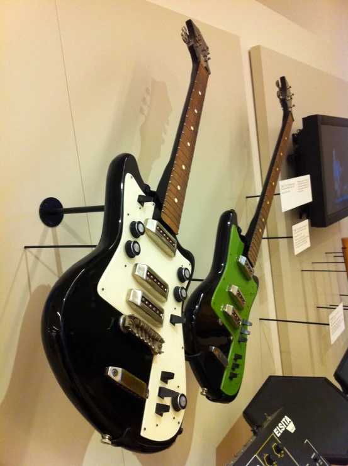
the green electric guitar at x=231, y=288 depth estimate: 4.5 ft
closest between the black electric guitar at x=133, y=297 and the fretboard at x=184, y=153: the black electric guitar
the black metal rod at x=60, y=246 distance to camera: 3.9 ft
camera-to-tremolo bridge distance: 3.5 ft
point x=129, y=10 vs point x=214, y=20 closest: point x=129, y=10
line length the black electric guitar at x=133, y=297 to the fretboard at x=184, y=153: 1.3 ft
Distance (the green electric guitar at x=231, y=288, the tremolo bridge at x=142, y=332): 1.2 ft
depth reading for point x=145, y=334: 3.6 ft
